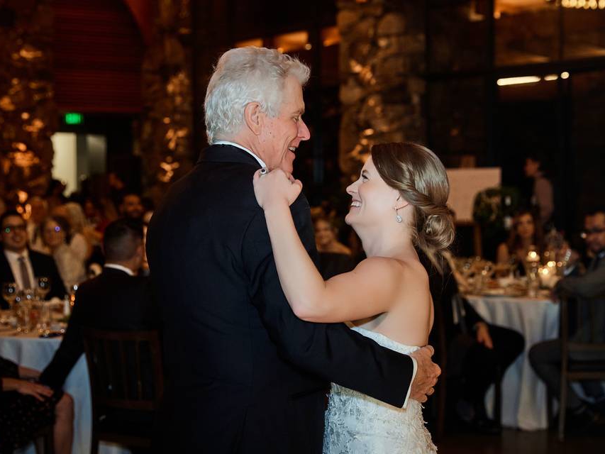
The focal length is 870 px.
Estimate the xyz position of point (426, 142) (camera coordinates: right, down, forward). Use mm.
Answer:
(1445, -987, 10185)

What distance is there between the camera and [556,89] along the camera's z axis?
9.24 m

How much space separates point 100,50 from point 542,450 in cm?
1081

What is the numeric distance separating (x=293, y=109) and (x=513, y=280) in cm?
474

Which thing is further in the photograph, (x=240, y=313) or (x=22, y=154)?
(x=22, y=154)

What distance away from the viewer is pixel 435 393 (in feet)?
16.9

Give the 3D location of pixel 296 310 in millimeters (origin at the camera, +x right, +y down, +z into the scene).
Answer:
(-13, 176, 1845)

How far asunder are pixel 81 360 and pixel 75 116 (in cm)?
1236

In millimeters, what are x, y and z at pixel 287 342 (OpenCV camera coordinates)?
(-32, 247, 1872)

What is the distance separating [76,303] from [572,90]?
6.64 m

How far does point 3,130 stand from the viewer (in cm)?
1148

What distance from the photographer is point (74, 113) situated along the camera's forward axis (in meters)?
14.0

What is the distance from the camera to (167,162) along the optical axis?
1311 centimetres

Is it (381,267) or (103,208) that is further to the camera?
(103,208)

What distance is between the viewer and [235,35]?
43.2 feet

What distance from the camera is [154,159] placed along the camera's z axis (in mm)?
13421

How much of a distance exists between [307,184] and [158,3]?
412 cm

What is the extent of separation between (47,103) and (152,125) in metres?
1.95

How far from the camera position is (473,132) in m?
9.86

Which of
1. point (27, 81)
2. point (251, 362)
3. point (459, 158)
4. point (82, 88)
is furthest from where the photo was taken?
point (82, 88)

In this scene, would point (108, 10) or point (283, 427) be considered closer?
point (283, 427)

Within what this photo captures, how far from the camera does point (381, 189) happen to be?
2218 mm

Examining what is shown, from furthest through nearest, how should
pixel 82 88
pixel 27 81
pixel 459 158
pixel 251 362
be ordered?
pixel 82 88, pixel 27 81, pixel 459 158, pixel 251 362
